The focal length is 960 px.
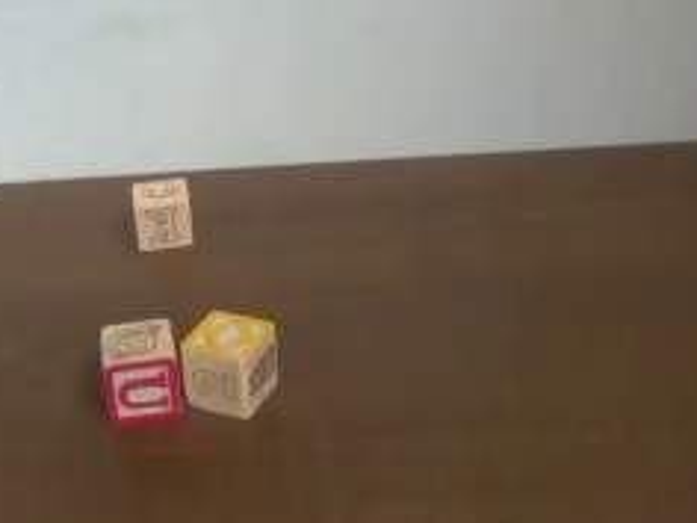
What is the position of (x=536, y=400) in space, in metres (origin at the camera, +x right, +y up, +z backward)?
(0.074, -0.057, -0.411)

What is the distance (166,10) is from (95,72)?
0.195ft

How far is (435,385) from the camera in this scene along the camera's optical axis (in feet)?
1.377

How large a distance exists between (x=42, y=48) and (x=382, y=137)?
0.221 meters

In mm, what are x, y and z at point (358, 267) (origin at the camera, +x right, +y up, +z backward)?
(3, -3, -510)

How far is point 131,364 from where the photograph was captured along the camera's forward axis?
1.251 ft

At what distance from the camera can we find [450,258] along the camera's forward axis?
52.0cm

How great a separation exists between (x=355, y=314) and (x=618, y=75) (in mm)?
260

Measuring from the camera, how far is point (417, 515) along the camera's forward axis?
35.0cm

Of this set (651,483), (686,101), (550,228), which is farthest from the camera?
(686,101)

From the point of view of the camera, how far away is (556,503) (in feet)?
1.171

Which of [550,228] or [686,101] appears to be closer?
[550,228]

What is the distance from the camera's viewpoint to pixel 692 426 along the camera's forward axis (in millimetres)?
397

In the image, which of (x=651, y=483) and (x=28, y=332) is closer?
(x=651, y=483)

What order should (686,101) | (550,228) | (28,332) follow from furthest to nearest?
(686,101) > (550,228) > (28,332)

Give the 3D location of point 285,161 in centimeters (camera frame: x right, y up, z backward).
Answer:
(-4.3, 6.5, -62.8)

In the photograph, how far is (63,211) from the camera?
57.4cm

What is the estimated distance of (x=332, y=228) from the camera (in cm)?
54.9

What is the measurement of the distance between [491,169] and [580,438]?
258 mm

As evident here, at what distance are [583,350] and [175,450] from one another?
0.185m

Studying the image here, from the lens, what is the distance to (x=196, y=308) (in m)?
0.473

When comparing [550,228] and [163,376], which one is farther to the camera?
[550,228]

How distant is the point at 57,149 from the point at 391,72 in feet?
0.713
